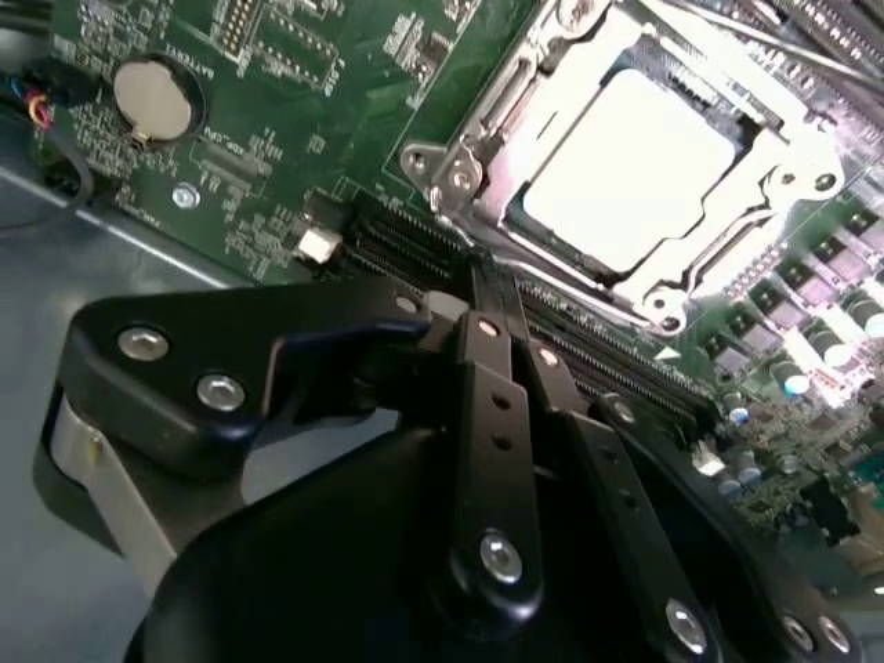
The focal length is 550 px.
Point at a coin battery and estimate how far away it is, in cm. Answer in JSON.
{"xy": [156, 100], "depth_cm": 14.1}
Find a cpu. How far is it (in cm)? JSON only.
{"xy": [627, 152], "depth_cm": 13.8}
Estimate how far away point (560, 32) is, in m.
0.126
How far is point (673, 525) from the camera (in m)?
0.100
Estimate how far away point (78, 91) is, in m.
0.139
